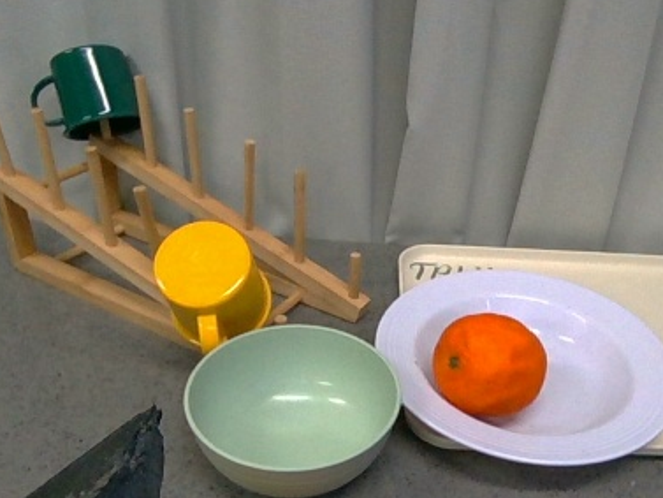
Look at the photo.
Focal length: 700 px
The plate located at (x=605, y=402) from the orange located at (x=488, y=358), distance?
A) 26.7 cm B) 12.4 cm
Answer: B
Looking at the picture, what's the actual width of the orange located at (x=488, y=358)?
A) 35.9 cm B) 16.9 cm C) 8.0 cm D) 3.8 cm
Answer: C
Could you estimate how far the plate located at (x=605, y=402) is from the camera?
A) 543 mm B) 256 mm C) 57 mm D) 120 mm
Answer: A
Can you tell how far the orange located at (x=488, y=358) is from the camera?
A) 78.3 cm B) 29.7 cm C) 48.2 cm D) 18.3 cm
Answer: C
